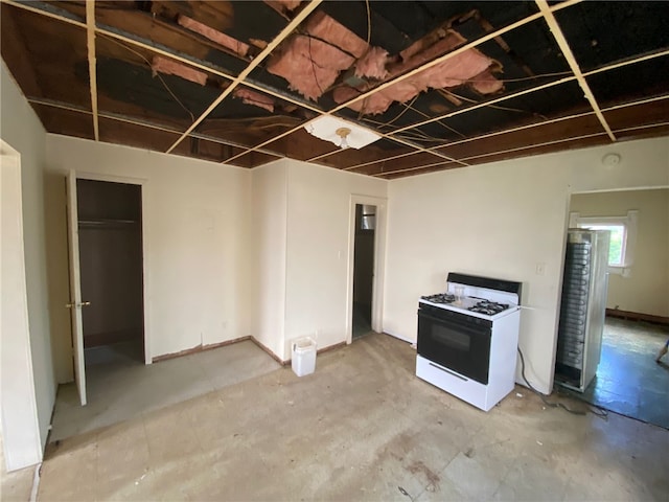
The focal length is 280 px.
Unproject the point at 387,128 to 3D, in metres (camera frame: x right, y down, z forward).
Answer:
(0.42, -0.97, 2.21)

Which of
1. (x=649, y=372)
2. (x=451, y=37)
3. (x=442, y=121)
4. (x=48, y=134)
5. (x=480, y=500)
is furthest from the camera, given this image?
(x=649, y=372)

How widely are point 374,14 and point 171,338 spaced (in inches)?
146

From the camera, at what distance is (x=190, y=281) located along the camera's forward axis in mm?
3475

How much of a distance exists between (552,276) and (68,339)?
481cm

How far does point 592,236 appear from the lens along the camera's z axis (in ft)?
9.01

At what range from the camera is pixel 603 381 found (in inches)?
122

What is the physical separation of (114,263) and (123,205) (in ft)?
2.58

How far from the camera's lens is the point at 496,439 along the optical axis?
2.22 m

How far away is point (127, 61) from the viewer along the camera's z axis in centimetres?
150

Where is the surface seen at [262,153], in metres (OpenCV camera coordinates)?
(-0.81, -1.11, 3.19)

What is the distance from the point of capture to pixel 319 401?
266 centimetres

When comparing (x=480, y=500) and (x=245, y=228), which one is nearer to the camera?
(x=480, y=500)

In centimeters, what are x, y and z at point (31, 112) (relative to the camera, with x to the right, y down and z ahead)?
(-220, -101, 204)

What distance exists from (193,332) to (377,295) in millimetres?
2592

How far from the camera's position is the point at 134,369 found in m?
3.12

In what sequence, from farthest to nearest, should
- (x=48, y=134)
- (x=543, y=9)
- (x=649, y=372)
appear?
(x=649, y=372), (x=48, y=134), (x=543, y=9)

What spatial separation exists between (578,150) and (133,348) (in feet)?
17.8

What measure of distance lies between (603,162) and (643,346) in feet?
11.2

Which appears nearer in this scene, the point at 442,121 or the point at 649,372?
the point at 442,121

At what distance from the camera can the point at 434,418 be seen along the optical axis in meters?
2.45

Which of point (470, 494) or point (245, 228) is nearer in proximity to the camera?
point (470, 494)

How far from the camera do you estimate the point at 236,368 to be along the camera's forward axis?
3.20 m
